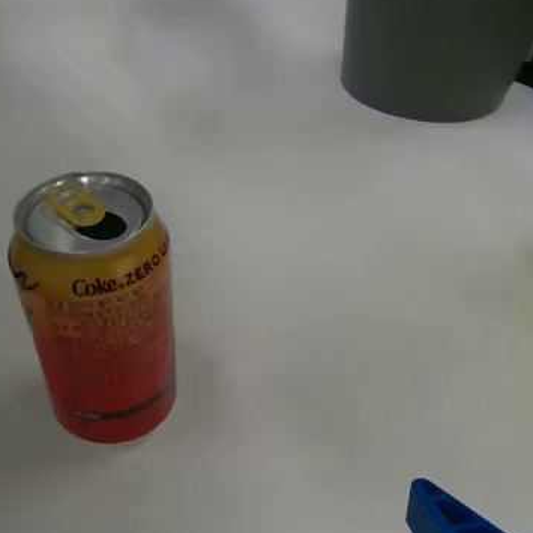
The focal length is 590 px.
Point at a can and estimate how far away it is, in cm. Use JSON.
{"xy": [92, 277], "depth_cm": 21.8}
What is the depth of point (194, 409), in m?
0.32
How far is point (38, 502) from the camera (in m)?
0.28
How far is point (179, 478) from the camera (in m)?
0.28
